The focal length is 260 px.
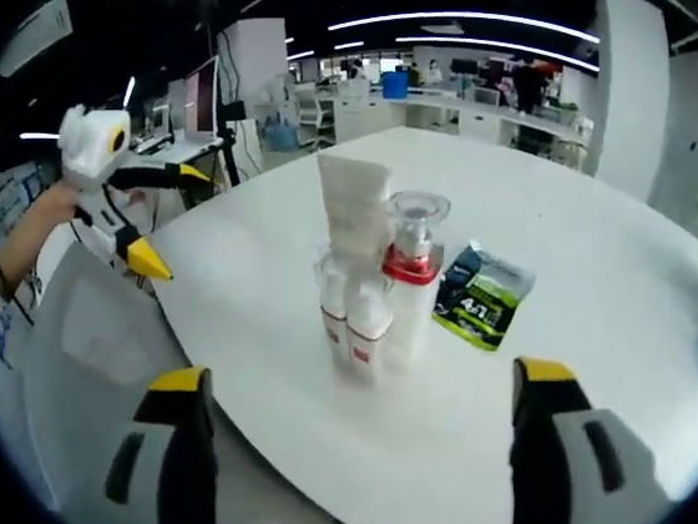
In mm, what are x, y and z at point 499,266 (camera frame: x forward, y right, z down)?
(332, 215, 8)

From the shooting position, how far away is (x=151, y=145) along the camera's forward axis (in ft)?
3.478

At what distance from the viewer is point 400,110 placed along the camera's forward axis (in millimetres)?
2544

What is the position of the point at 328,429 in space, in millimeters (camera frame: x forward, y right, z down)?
(196, -20, 148)

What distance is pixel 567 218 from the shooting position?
0.417m

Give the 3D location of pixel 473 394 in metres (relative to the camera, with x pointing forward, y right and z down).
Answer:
(0.204, 0.115, 0.127)

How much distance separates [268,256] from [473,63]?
538.8 centimetres

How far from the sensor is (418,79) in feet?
13.782

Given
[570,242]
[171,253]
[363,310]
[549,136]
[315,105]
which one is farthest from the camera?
[315,105]

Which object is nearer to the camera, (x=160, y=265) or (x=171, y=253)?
(x=160, y=265)

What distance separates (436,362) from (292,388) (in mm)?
145

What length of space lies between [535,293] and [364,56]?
19.144 ft

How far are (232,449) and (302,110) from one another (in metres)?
3.865

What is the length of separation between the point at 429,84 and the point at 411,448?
5.634 metres

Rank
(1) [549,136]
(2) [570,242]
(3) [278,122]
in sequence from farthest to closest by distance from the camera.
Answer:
(3) [278,122], (1) [549,136], (2) [570,242]

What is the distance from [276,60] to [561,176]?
15.381 feet

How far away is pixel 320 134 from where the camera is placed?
337.7 centimetres

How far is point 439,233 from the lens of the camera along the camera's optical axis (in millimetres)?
409

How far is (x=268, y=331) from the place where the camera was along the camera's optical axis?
0.288 m

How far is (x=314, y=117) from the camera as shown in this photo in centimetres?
311.3

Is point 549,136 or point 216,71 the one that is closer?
point 216,71

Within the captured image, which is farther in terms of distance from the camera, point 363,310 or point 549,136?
point 549,136

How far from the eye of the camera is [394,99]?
94.79 inches
